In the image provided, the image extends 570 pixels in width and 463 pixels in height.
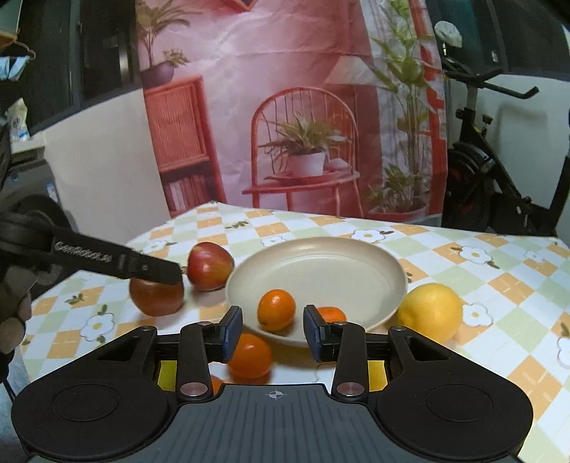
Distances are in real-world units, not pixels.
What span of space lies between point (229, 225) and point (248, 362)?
1.259 feet

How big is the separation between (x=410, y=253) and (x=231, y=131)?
72.4cm

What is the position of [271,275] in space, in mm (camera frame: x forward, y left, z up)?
(339, 2, -33)

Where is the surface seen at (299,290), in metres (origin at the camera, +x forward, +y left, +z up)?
(0.307, -0.031, -0.048)

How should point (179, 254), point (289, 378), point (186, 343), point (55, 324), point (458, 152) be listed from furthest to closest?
point (458, 152) > point (179, 254) > point (55, 324) > point (289, 378) > point (186, 343)

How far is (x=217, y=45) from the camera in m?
0.70

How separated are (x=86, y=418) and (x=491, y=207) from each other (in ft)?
4.59

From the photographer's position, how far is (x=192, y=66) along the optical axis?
0.71 meters

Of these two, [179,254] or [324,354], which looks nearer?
[324,354]

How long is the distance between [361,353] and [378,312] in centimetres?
19.2

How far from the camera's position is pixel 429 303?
0.18 metres

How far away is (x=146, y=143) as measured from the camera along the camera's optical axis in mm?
1047

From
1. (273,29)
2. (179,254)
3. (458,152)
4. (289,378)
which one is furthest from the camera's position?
(458,152)

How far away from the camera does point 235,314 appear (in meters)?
0.12

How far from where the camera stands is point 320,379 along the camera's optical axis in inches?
7.68

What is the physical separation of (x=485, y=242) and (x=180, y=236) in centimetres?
57.5

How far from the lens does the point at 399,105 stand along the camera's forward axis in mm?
897

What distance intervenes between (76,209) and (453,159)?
6.295 ft

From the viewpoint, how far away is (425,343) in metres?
0.07

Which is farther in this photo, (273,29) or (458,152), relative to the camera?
(458,152)

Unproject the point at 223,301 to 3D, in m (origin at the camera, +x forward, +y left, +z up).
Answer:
(0.313, 0.059, -0.062)

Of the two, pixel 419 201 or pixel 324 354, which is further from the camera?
pixel 419 201

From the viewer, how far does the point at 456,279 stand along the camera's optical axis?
274mm
